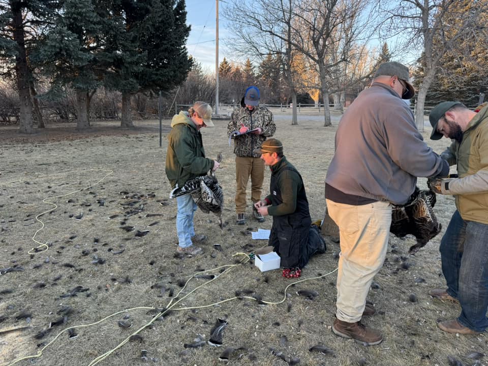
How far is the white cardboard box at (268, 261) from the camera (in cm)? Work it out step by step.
Opposite edges: (254, 261), (280, 261)
Real size ~ 28.6 cm
Size in the image = 280 - 254 = 26 px
Focal length ~ 310 px
Distance from the camera = focal length * real size / size in the image = 310 * 28.6 / 26 = 341.0 cm
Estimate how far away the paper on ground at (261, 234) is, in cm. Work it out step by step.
Opposite edges: (251, 234), (270, 234)
Real size ~ 25.2 cm
Size in the image = 270 - 251 = 19 px
Distance from the camera = focal length * real size / size in the image = 310 * 25.2 / 19 = 411.2 cm
